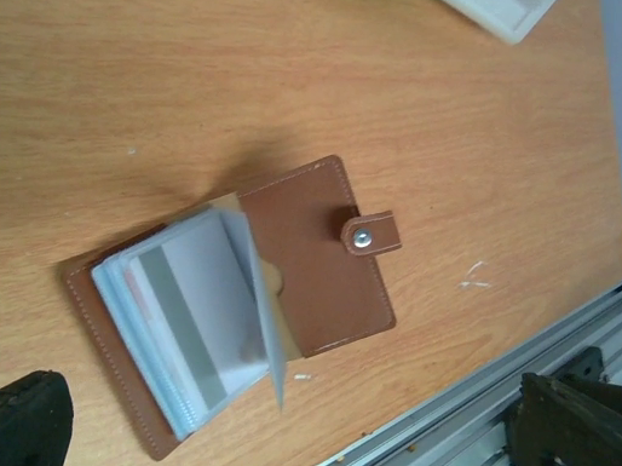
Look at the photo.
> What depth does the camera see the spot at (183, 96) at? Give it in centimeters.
25
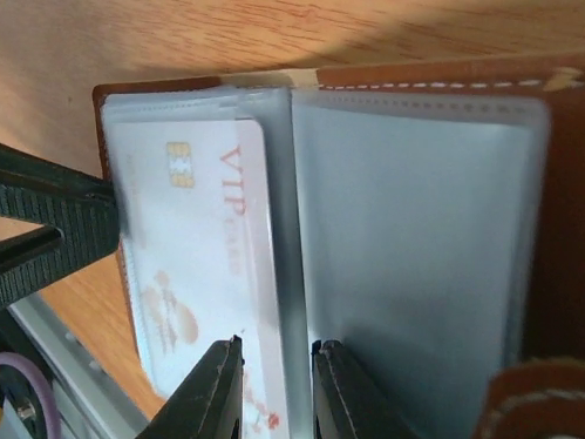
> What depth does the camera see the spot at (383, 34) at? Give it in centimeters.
9
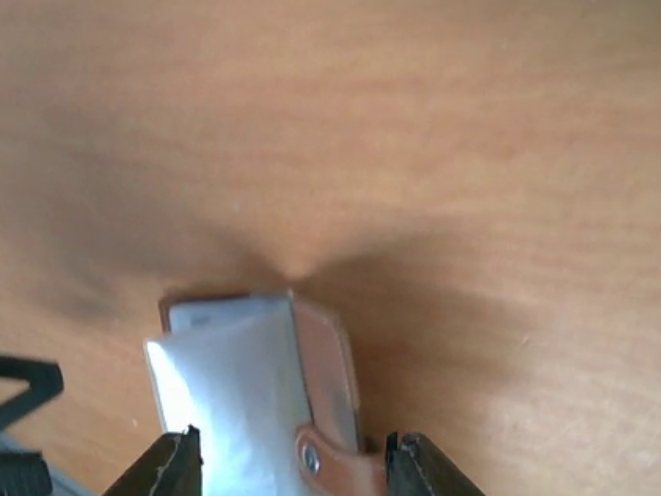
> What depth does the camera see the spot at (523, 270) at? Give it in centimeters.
21
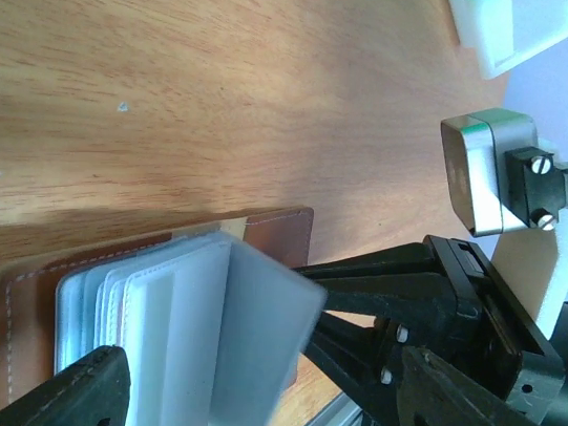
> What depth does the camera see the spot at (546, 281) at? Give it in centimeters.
14
